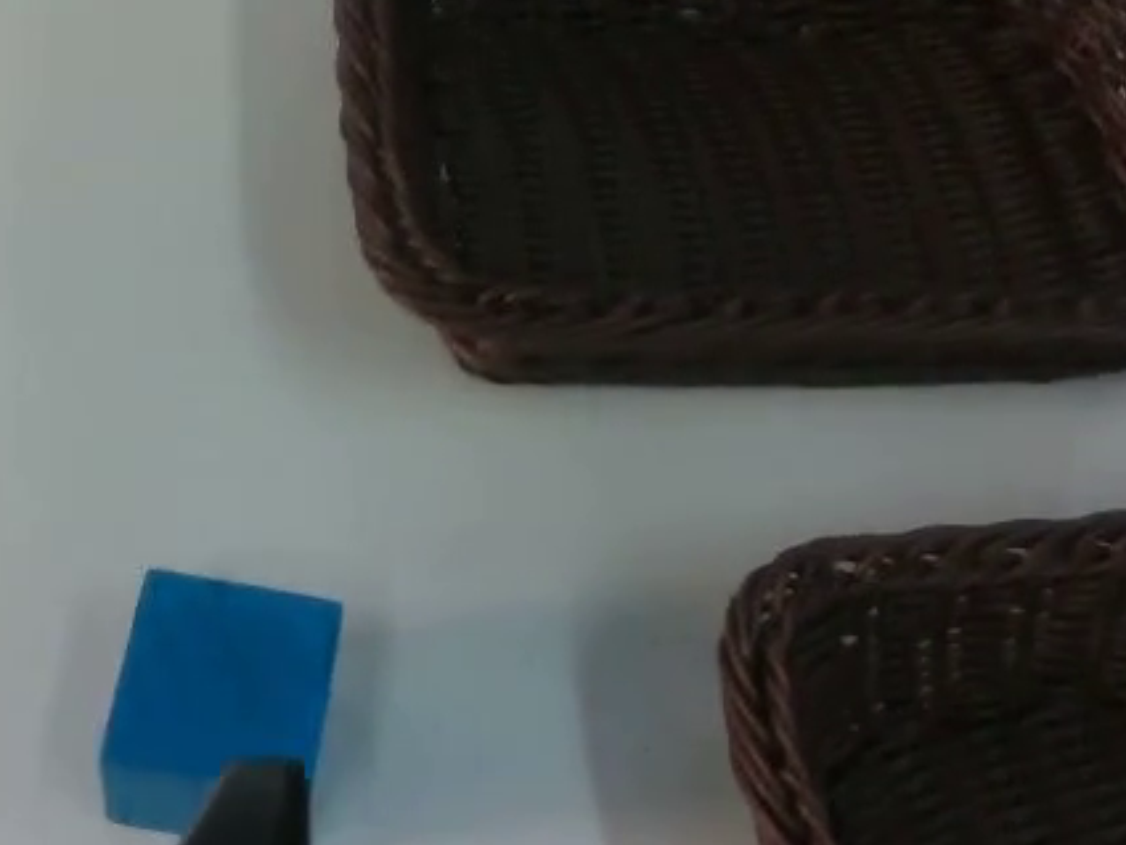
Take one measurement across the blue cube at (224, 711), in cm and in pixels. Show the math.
Real size ≈ 4.8 cm
Opposite edges: (114, 692), (320, 729)
Apparent size = √((320 - 114)² + (729 - 692)²) = 209 px
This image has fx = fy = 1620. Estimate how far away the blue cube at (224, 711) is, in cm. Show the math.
Depth = focal length · real size / apparent size = 1620 · 4.8 / 209 = 37.2 cm
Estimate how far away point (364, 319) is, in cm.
49.2
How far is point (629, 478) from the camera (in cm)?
47.3
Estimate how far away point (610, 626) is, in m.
0.448
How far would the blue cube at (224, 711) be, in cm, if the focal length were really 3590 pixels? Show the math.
Depth = focal length · real size / apparent size = 3590 · 4.8 / 209 = 82.4 cm
